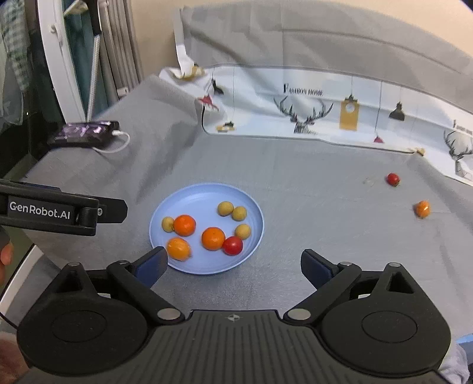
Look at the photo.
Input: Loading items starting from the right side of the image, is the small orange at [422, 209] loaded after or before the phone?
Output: before
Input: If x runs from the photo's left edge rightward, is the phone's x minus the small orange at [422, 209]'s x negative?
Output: yes
